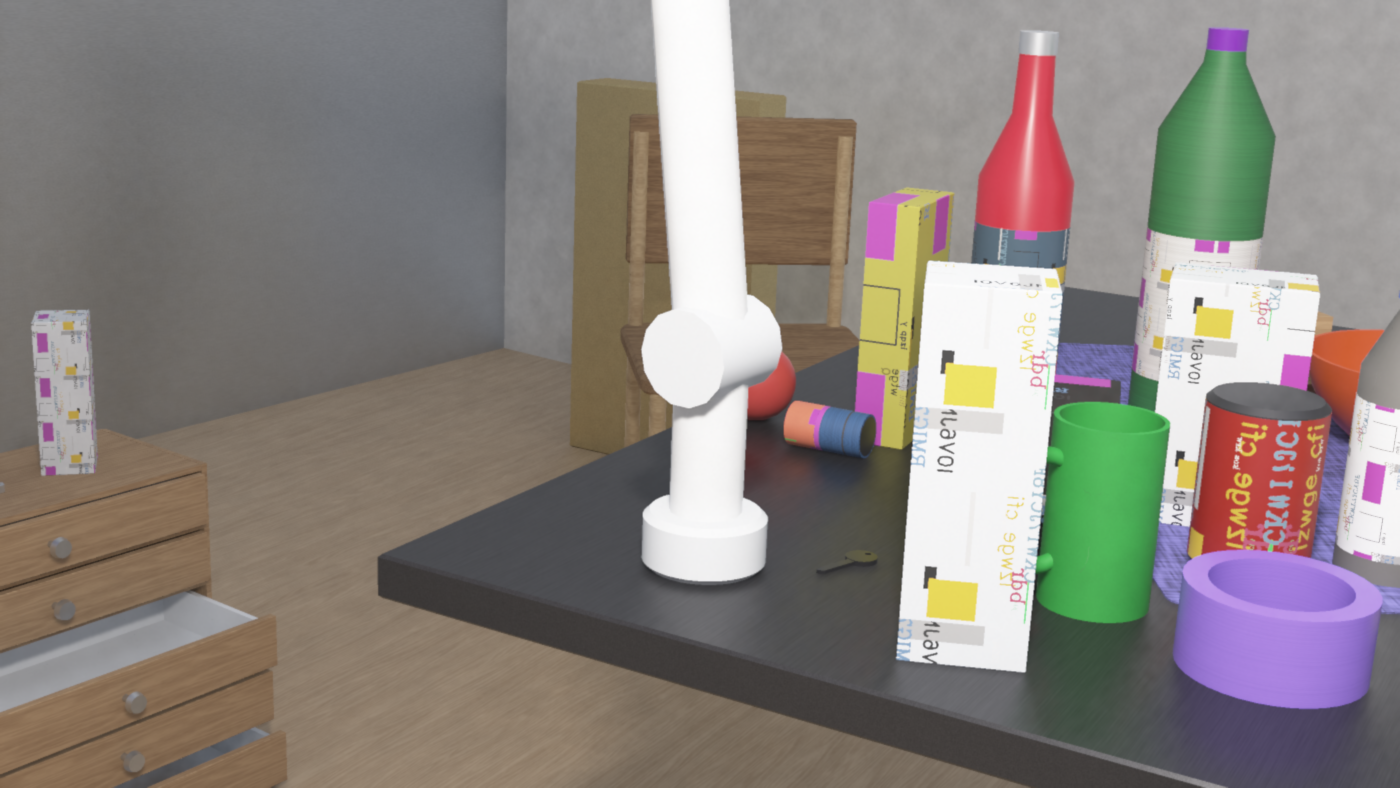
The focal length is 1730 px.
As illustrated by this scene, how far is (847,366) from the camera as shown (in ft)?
5.023

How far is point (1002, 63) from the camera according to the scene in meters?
3.800

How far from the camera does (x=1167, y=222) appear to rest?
4.377 feet

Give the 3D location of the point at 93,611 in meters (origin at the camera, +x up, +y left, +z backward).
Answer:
(-0.291, 0.810, -2.313)

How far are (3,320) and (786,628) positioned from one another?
307.0 centimetres

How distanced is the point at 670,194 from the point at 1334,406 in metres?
0.611

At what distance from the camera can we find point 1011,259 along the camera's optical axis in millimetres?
1365

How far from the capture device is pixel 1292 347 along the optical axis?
110.2cm

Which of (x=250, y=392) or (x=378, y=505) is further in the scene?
(x=250, y=392)

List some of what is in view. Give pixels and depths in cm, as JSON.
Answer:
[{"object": "box", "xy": [897, 304], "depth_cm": 127.1}]

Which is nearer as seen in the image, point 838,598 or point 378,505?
point 838,598

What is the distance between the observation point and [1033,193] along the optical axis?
1349mm

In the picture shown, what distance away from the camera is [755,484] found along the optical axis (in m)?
1.205

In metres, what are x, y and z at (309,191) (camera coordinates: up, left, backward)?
(0.493, 0.951, -4.216)

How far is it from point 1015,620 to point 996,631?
0.012 m

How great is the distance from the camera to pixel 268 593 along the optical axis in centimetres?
311.0

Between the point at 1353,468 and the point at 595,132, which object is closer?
the point at 1353,468

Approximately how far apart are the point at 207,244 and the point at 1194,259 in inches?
121.58
